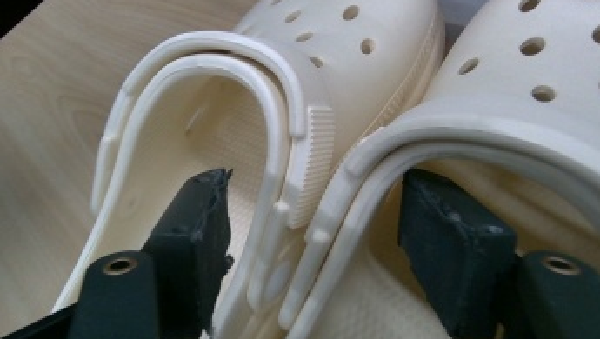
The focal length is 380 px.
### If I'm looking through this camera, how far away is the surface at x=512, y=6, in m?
That's 0.14 meters.

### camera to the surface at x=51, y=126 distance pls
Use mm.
Its depth is about 279 millimeters.

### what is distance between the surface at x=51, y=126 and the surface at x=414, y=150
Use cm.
Looks like 29 centimeters.

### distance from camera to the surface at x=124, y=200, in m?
Depth: 0.16 meters.

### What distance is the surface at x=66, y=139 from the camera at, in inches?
Estimated at 11 inches.

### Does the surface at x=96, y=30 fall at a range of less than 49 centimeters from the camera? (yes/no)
yes

